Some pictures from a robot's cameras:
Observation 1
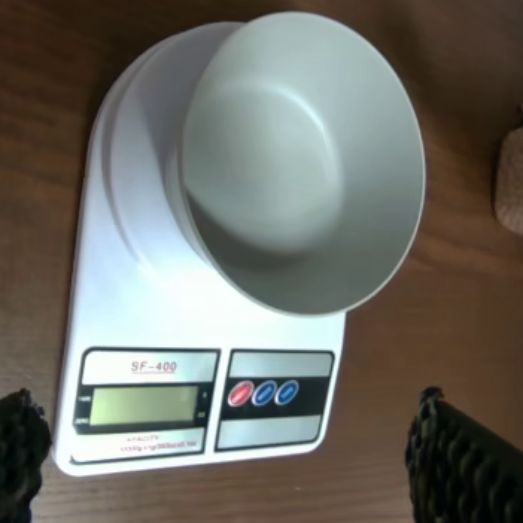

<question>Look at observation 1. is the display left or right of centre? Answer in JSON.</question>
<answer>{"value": "left"}</answer>
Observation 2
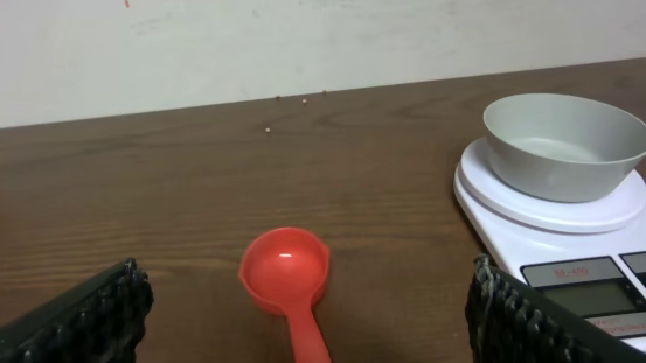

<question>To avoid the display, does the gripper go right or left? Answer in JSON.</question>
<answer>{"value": "left"}</answer>
